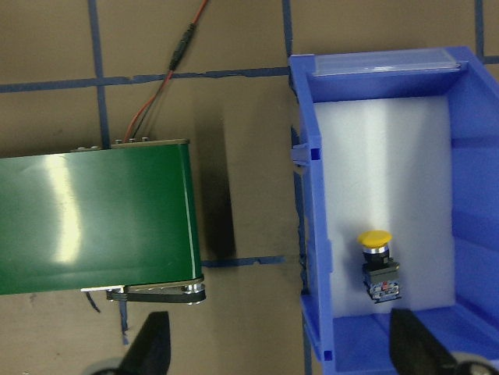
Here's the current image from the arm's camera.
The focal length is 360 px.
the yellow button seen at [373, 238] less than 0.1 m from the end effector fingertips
No
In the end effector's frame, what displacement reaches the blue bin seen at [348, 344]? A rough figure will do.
The fingertips will meet the blue bin seen at [348, 344] after a gripper-frame move of 9 cm to the right, 14 cm down and 22 cm forward.
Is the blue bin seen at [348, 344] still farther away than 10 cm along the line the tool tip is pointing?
Yes
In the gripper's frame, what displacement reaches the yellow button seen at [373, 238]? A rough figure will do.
Go 13 cm to the right, 3 cm down and 25 cm forward.
